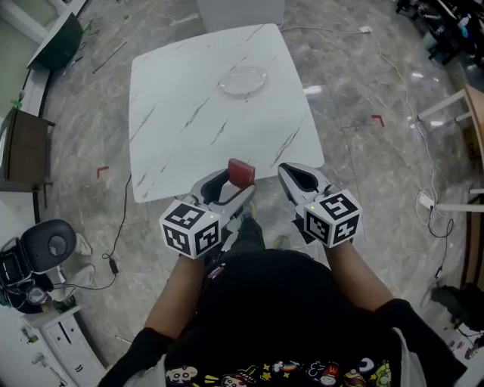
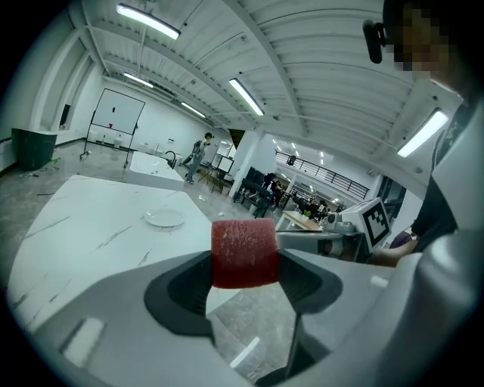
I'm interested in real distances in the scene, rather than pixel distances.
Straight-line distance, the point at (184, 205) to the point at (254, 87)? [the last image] around 2.94 meters
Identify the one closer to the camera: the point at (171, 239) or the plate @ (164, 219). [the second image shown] the point at (171, 239)
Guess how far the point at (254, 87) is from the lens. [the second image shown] around 2.06 meters
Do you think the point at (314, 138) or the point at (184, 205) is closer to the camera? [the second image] the point at (184, 205)
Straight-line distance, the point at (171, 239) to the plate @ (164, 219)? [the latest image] around 0.11 meters
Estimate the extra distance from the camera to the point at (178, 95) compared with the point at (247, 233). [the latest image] around 3.28 meters
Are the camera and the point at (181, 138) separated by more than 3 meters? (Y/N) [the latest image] Y
